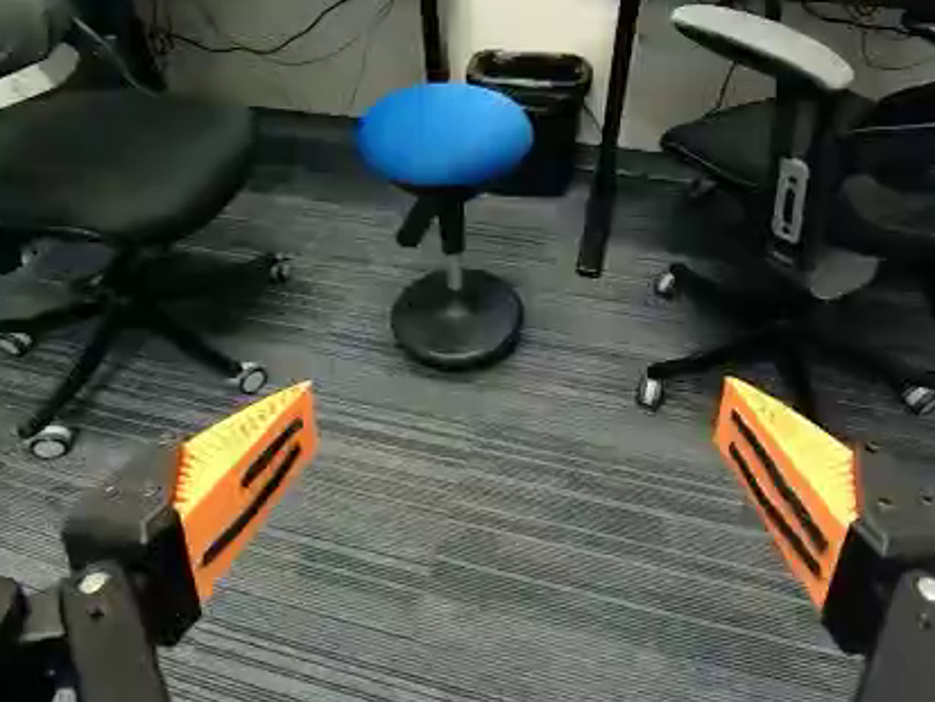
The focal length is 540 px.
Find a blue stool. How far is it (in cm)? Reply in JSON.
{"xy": [442, 139], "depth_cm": 88.9}
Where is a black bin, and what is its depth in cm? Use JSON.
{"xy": [546, 87], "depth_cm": 157.8}
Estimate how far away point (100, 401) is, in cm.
117.7
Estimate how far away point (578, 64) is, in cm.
169.8
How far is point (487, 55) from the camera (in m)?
1.714
